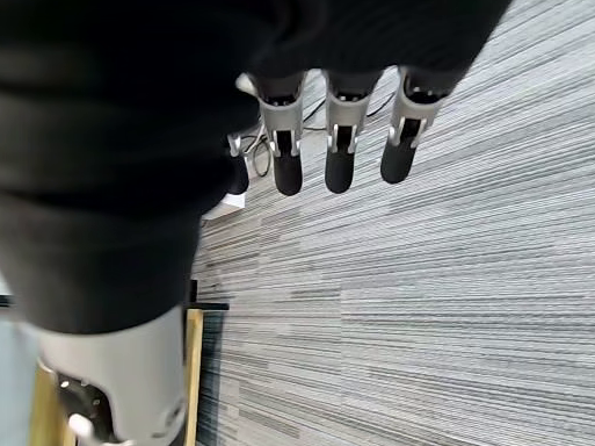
closest to lens, pixel (571, 216) or pixel (405, 427) - pixel (571, 216)
pixel (365, 371) distance from lens - 756 millimeters
pixel (282, 137) depth (from camera) - 154 millimeters
pixel (530, 224) depth (from camera) - 600 millimeters
closest between pixel (135, 423) and pixel (579, 259) - pixel (135, 423)
